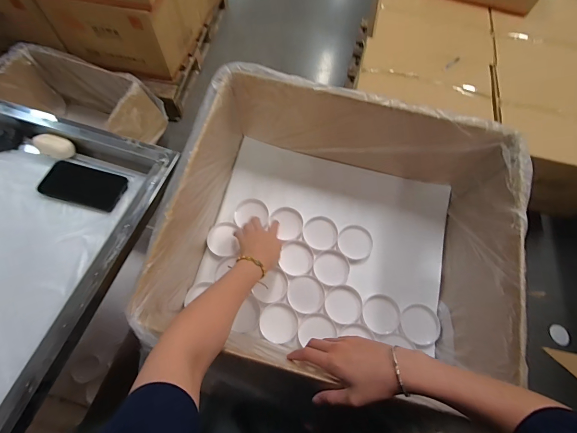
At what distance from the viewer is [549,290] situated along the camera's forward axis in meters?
1.335

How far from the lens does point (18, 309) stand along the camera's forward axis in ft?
1.488

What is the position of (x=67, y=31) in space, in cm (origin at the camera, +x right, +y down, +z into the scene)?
(-104.8, -87.5, 138.1)

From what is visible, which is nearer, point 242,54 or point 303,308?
point 303,308

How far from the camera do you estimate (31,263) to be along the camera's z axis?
0.482 meters

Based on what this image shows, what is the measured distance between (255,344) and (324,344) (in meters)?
0.192

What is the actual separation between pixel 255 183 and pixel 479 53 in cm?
121.3

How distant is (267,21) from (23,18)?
1.430 metres

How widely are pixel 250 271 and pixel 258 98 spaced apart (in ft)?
1.090

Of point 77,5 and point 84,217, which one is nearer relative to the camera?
point 84,217

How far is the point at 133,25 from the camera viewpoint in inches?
51.05

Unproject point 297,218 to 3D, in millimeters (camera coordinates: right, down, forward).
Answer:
(20, 5, 671)

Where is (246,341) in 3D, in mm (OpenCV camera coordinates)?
(-81, 240, 562)

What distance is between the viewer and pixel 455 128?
517mm

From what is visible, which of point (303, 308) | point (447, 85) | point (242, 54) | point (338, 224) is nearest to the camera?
point (303, 308)

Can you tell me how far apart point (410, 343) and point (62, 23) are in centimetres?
188.2

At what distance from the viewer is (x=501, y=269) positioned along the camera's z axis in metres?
0.461

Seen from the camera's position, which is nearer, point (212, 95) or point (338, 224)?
point (212, 95)

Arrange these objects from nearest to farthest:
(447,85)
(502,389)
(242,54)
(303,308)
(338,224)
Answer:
(502,389), (303,308), (338,224), (447,85), (242,54)

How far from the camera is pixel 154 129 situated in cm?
127.7

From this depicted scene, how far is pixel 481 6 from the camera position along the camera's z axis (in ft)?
4.756

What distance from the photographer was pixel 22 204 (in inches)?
20.75
